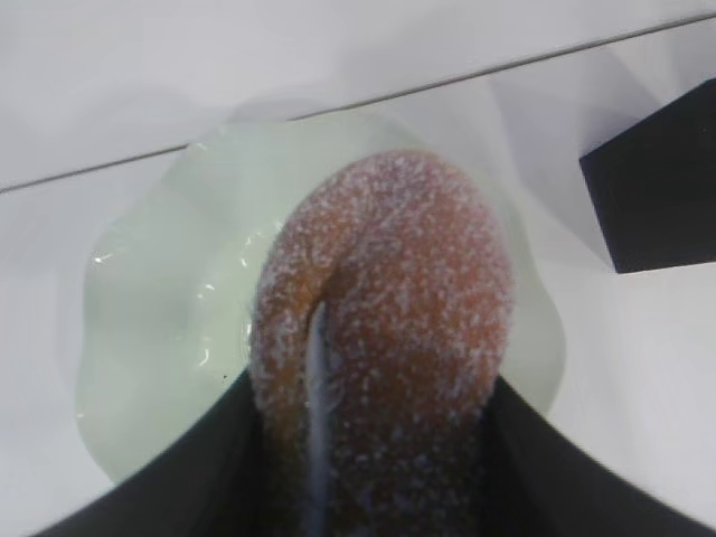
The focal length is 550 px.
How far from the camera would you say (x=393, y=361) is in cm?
8.5

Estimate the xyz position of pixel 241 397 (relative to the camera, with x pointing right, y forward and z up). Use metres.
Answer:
(-0.021, 0.097, -0.026)

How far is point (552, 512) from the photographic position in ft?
0.216

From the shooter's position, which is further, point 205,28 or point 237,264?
point 205,28

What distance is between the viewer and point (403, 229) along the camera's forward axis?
94 millimetres

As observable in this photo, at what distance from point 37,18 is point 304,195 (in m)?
0.180

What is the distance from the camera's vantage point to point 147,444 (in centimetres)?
24.2

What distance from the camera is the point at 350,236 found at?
95mm

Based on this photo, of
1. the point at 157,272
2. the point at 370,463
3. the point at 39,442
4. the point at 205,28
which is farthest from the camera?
the point at 205,28

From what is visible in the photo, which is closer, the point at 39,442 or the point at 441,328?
the point at 441,328

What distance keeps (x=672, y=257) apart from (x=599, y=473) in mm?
229

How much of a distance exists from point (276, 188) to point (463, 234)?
18.6 centimetres

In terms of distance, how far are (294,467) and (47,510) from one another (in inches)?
10.00

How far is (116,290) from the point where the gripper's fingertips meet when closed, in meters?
0.162

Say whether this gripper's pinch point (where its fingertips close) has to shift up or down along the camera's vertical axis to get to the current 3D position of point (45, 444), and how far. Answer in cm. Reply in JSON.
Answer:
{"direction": "down", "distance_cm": 6.5}

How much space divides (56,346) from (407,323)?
25.5cm

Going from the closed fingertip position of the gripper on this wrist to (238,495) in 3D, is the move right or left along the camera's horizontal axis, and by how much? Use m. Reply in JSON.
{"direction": "left", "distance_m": 0.019}

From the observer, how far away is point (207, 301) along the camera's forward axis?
0.281 m

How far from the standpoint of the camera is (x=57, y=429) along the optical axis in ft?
0.908

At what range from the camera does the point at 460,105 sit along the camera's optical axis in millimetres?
316

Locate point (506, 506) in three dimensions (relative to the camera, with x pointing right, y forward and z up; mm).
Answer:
(22, 83, -38)

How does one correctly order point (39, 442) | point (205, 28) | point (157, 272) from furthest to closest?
point (205, 28) → point (39, 442) → point (157, 272)

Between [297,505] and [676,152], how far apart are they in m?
0.236

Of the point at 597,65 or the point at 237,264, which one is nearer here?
the point at 237,264

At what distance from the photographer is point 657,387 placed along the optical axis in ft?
0.999

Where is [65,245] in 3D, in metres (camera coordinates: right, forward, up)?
(-0.152, 0.288, 0.003)

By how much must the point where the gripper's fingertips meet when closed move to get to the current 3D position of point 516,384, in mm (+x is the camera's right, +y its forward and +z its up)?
(71, 138, -31)
